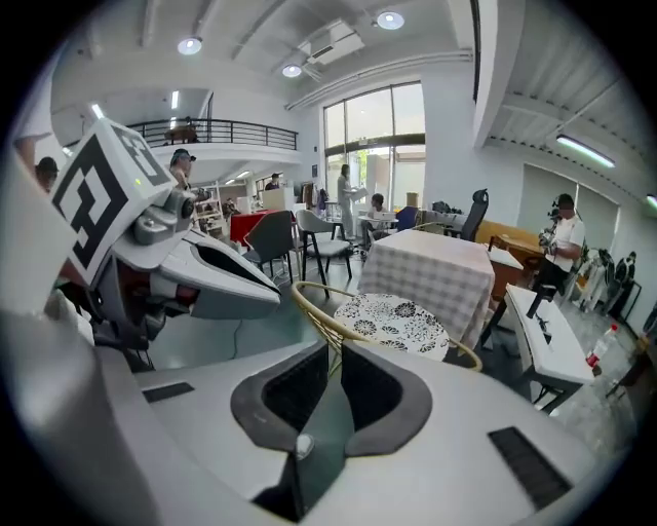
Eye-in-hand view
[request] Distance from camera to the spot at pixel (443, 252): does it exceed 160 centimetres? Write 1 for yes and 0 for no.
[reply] 0
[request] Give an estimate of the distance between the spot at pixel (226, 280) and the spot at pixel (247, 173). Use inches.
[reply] about 278.1 inches
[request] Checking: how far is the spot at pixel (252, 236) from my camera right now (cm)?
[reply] about 109.4 centimetres
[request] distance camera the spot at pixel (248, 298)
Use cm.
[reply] about 10.3 centimetres
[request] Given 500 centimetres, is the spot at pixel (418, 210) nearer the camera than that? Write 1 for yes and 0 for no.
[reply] 1
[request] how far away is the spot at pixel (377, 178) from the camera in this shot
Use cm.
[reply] about 324.8 centimetres
